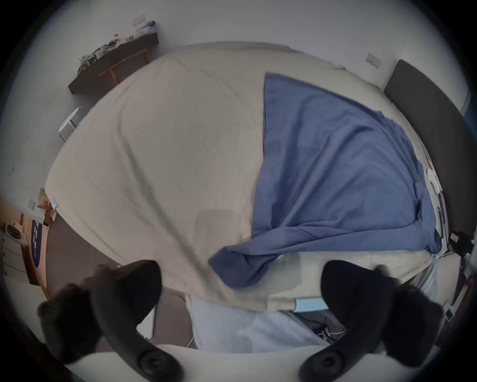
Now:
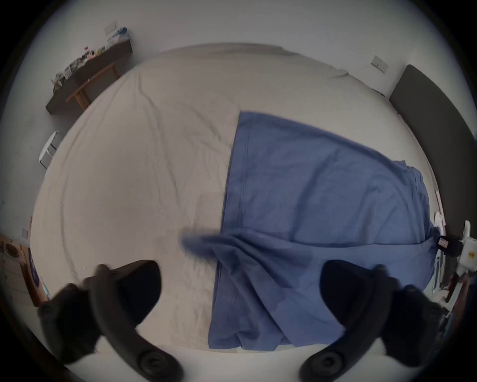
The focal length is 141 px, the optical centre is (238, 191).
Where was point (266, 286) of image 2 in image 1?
[286, 128]
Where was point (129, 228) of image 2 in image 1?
[193, 105]
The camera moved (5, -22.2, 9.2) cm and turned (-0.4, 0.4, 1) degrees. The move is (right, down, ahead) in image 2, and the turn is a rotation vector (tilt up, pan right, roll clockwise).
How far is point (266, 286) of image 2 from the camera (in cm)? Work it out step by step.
Match in image 1: (286, 128)
Lens distortion: too large to triangulate
Estimated depth ≈ 13.3 cm
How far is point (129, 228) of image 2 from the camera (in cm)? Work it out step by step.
Match in image 1: (193, 105)
Lens distortion: too large to triangulate
Estimated depth ≈ 14.9 cm
